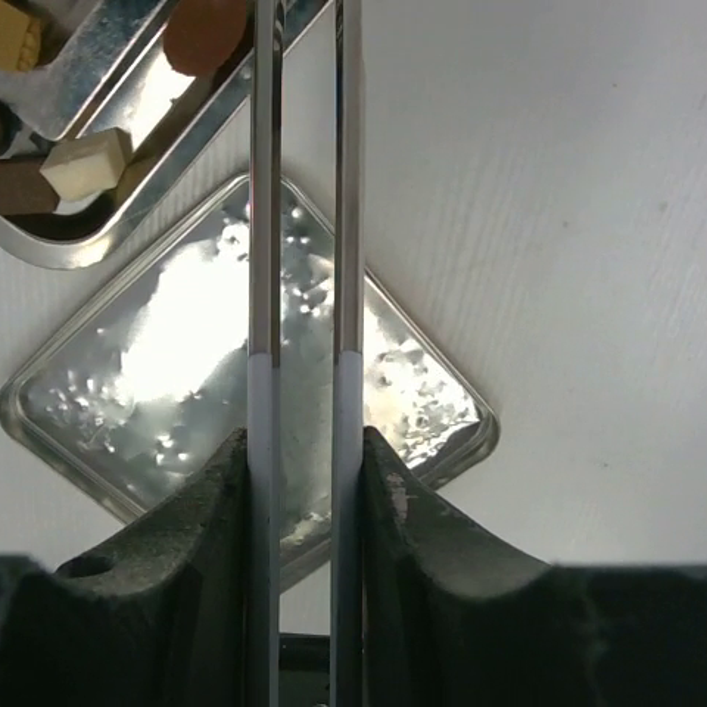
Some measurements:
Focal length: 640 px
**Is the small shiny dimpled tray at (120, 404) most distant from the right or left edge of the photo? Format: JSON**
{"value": "right"}

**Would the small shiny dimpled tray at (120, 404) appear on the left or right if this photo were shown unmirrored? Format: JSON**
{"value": "left"}

